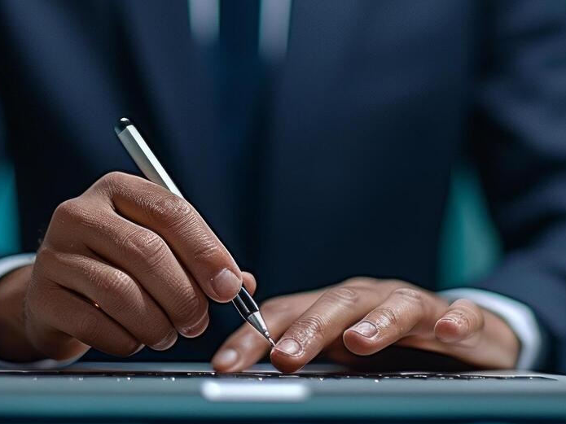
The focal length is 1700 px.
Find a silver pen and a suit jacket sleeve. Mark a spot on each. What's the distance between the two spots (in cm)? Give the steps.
Silver pen: at (167, 182), depth ~ 75.7 cm
Suit jacket sleeve: at (557, 162), depth ~ 106.1 cm
Gap in the image plane ~ 22.9 cm
Depth gap = 106.1 - 75.7 = 30.4 cm
Total distance = sqrt(gap in the image plane**2 + depth gap**2) = sqrt(22.9**2 + 30.4**2) = 38.1 cm
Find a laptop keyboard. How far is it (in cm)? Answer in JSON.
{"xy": [222, 375], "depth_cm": 66.9}
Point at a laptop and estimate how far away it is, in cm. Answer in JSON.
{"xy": [240, 391], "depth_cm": 59.8}
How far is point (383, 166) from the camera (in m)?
1.121
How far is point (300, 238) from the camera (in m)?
1.086
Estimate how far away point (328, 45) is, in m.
1.091
